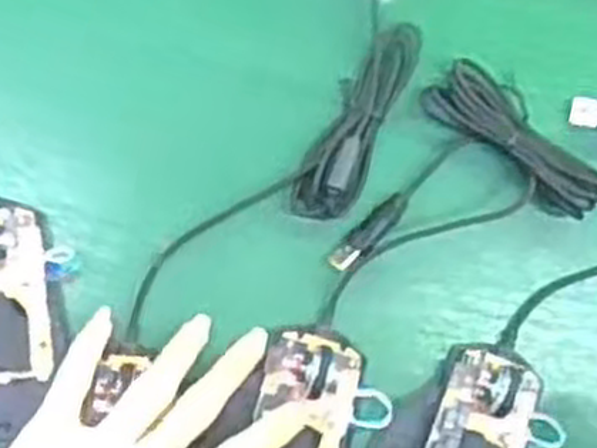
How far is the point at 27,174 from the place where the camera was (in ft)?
1.700

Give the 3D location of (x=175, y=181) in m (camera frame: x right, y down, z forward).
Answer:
(-0.059, -0.020, 0.529)

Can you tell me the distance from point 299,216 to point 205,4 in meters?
0.113

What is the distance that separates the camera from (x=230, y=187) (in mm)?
529

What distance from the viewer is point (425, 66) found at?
53.3 centimetres

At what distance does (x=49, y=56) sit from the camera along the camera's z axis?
524mm

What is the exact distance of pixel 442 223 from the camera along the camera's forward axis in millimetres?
535

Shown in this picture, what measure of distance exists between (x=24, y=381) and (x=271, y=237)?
13.3 cm

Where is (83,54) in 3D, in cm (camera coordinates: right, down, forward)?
(-10.4, -8.1, 52.7)

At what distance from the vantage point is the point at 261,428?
512mm

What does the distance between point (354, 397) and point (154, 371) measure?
3.83 inches

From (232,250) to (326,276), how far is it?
0.047m

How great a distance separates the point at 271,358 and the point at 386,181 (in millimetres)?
102

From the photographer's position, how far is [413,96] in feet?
1.744

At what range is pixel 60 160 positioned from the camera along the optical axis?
0.523 metres

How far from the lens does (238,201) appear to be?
528mm

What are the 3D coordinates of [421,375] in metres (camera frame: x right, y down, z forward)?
(0.060, 0.075, 0.539)

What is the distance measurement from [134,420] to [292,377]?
0.078 meters
